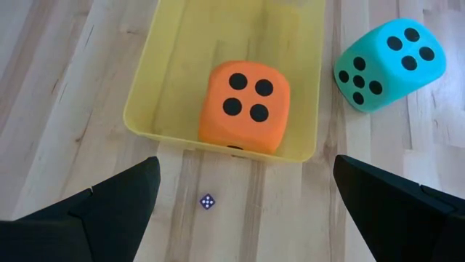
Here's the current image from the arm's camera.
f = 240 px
how much do we shift the wrist sideways to center the fingers on the tiny purple die at (x=207, y=201) 3.6 centimeters left
What's the spacing between the jaw tips and the orange die at (x=245, y=102)? roughly 11.8 centimeters
What is the up/down distance the TCP must travel in the tool frame to align with the tiny purple die at (x=207, y=201)? 11.3 centimeters down
vertical gripper-frame offset to the shallow translucent yellow plastic tray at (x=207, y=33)? 6.7 centimeters up
